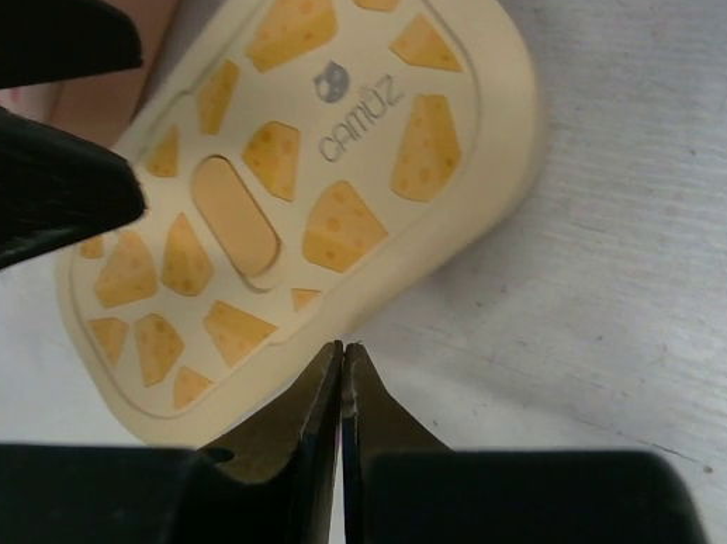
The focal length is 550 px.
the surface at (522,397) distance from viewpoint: 19.2 cm
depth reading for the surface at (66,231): 10.9 cm
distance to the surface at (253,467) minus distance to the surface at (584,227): -10.8 cm
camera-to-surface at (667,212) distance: 16.6 cm
